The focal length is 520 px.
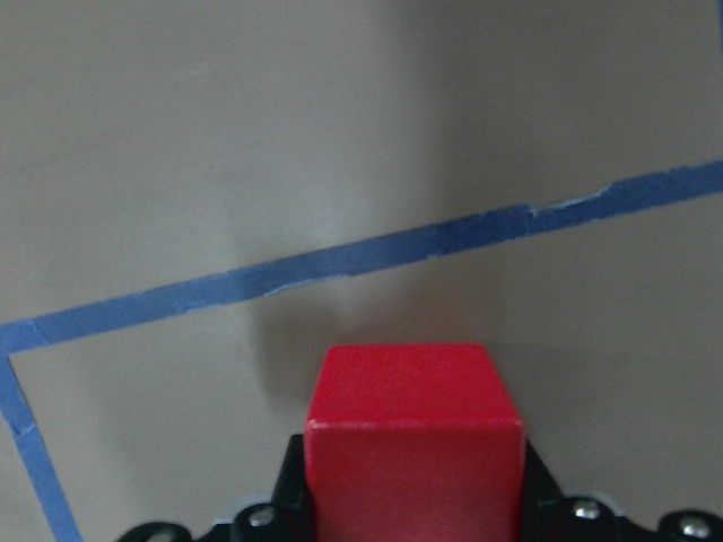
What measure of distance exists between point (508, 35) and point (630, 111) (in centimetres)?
4.0

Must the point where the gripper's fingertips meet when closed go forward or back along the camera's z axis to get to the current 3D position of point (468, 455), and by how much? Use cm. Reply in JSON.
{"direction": "back", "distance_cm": 4.0}

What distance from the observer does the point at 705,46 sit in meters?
0.140

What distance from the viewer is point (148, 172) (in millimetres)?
154

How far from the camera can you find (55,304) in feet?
0.540

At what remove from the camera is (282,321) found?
0.163m

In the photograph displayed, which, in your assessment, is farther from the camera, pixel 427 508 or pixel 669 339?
pixel 669 339

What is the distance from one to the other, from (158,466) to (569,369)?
139 mm

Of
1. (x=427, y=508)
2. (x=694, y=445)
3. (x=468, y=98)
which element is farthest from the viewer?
(x=694, y=445)

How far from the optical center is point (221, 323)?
0.164m

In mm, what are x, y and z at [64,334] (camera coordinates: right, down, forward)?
(-95, 20, 167)

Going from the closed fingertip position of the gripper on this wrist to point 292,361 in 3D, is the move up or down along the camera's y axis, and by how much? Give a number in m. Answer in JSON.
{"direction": "up", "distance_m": 0.029}

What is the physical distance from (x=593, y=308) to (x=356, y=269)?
0.072 meters

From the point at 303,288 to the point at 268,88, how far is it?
59 millimetres

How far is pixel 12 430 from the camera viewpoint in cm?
17.6

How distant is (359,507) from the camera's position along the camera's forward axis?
4.85 inches

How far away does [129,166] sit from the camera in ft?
0.504

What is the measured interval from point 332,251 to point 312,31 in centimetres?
6.1

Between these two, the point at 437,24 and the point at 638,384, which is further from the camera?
the point at 638,384

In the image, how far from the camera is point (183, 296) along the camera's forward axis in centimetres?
16.2

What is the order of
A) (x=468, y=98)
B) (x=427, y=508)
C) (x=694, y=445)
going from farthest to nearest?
1. (x=694, y=445)
2. (x=468, y=98)
3. (x=427, y=508)

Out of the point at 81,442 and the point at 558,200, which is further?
the point at 81,442

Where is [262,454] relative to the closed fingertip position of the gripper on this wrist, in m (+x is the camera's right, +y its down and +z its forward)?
(-0.046, 0.003, 0.014)

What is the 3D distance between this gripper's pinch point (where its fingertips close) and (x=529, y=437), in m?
0.042

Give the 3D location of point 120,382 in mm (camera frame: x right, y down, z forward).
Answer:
(-79, 35, 170)

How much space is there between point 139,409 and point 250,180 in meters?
0.085

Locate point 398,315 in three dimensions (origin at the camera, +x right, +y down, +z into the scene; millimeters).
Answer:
(10, 13, 161)
